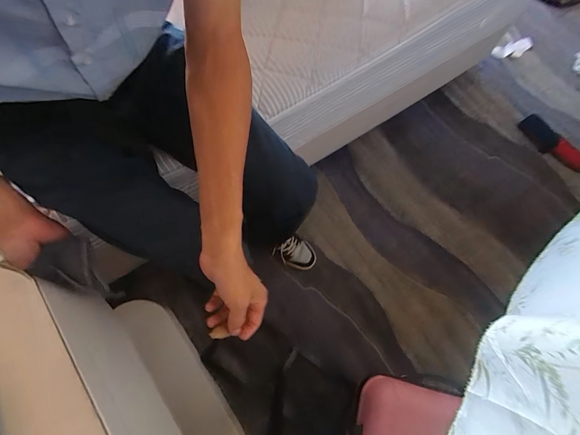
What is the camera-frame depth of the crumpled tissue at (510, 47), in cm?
139.2
